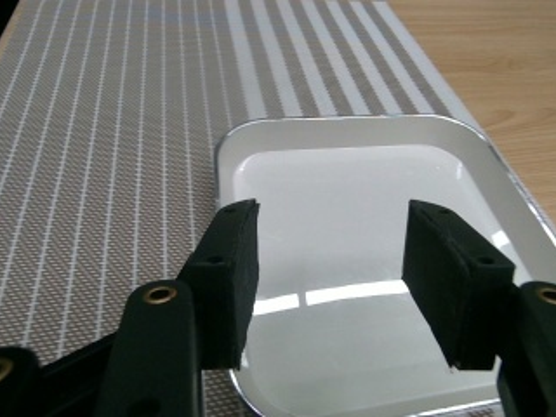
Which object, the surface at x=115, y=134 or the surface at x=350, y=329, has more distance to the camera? It would be the surface at x=115, y=134.
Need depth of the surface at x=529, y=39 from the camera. It's roughly 0.326 m from the lens.
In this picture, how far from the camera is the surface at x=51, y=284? I'd estimate 0.160 m.
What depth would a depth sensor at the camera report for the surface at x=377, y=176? Looks like 0.209 m.
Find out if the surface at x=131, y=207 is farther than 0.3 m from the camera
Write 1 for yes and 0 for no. 0
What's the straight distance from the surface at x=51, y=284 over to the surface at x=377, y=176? That's roughly 0.166 m.
